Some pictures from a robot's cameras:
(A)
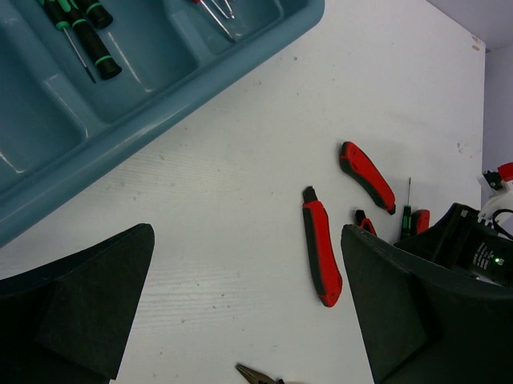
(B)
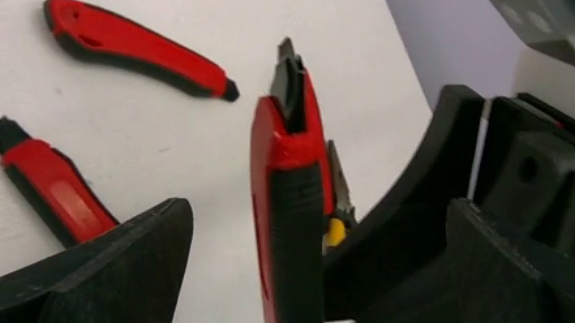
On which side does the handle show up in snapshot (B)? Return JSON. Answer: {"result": "left"}
